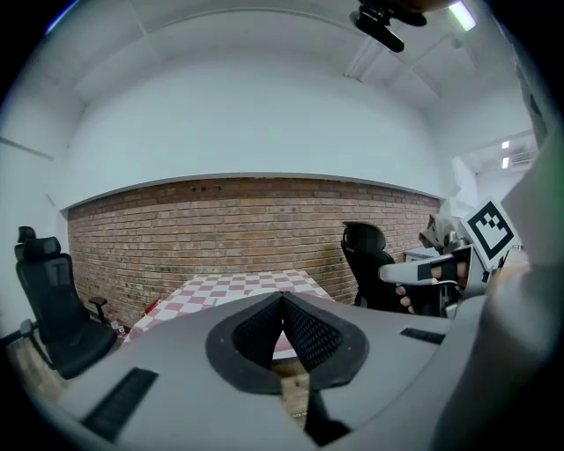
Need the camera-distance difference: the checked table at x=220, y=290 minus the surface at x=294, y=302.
21.8 inches
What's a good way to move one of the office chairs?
Push it gently by its backrest.
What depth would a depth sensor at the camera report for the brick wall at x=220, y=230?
34.7 inches
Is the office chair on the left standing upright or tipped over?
It is standing upright.
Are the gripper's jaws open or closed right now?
The jaws look closed, with their tips meeting or nearly meeting.
